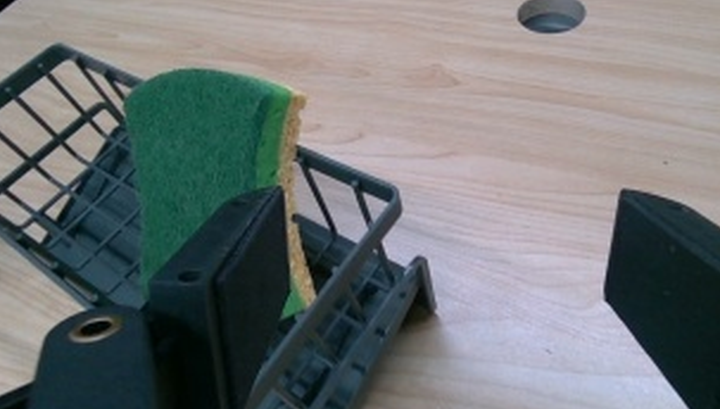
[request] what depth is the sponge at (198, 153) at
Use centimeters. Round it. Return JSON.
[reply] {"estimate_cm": 19}
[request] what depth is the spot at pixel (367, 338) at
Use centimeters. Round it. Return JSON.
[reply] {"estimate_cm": 22}
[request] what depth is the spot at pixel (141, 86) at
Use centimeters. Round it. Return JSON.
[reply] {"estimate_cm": 21}
